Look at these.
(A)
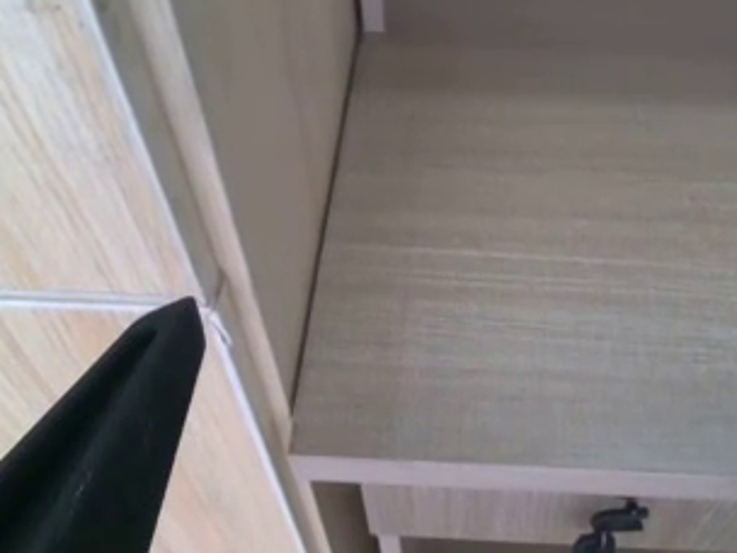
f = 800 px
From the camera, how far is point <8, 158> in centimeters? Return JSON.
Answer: {"answer_cm": 24.8}
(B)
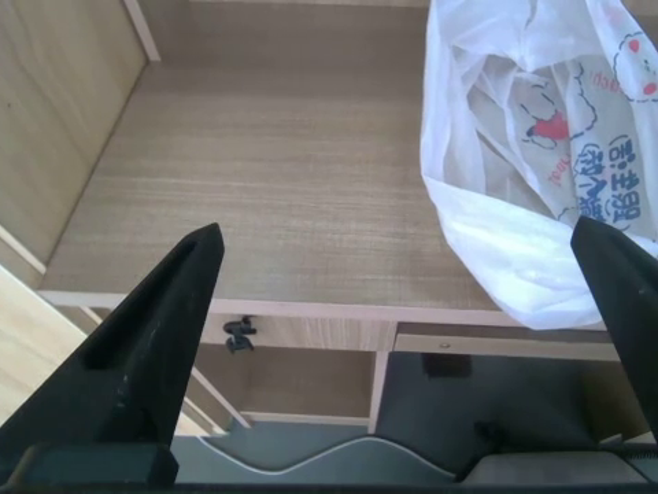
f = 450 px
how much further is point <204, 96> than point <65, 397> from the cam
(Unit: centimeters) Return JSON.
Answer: {"answer_cm": 47.1}
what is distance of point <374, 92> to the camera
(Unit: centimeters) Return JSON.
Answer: {"answer_cm": 55.2}
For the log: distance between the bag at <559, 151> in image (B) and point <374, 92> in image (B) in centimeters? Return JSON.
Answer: {"answer_cm": 22.4}
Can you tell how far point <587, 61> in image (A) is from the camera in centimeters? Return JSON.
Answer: {"answer_cm": 56.1}
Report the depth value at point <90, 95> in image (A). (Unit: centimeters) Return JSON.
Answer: {"answer_cm": 22.6}
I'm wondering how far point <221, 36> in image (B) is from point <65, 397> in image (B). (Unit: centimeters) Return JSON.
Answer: {"answer_cm": 63.7}
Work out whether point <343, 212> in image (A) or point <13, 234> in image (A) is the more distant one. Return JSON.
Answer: {"answer": "point <343, 212> in image (A)"}
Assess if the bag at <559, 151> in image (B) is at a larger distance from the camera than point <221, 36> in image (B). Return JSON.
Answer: {"answer": false}
